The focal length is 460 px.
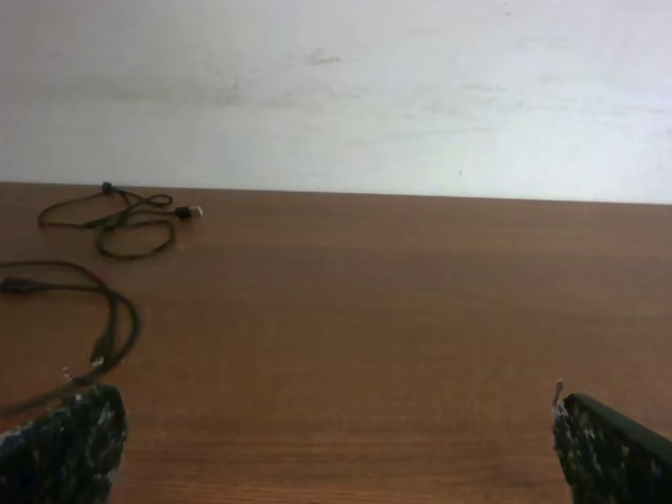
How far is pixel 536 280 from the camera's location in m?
0.44

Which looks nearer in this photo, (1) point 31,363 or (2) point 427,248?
(1) point 31,363

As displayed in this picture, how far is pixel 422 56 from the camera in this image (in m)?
0.54

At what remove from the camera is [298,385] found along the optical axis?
0.32 meters

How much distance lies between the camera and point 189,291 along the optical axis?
1.374ft

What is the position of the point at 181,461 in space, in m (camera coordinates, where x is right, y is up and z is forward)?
(-0.092, -0.124, 0.271)

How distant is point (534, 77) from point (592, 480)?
0.56 meters

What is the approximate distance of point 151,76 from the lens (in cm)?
56.7

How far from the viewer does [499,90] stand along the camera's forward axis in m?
0.55

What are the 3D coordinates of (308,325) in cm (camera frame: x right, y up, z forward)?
(-2.2, -6.1, 38.1)

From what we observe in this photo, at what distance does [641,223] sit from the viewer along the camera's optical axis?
0.56m

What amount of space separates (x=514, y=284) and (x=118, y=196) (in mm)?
496

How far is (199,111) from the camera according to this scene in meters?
0.59

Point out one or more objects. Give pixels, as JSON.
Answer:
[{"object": "small coiled cable", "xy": [119, 223]}]

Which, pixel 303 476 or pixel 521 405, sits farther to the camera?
pixel 521 405

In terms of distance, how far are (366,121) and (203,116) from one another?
8.21 inches

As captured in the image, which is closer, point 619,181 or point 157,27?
point 157,27

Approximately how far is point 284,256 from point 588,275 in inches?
12.30
